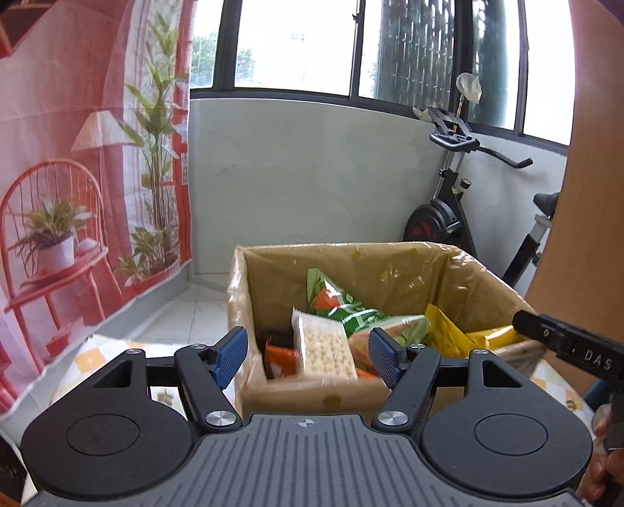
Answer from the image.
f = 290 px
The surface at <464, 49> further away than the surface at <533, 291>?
yes
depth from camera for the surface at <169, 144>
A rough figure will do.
1.03 meters
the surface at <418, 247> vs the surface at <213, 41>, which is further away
the surface at <213, 41>
